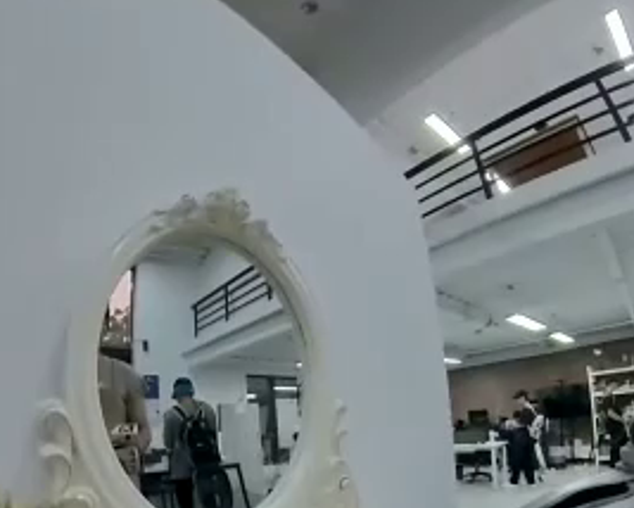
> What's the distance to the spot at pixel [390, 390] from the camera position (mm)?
954 mm
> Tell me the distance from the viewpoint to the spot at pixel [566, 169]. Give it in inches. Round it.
104 in
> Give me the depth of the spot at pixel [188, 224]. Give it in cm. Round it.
71 cm
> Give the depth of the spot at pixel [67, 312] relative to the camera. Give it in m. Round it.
0.52 m
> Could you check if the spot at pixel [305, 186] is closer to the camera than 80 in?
Yes
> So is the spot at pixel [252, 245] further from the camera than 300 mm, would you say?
Yes
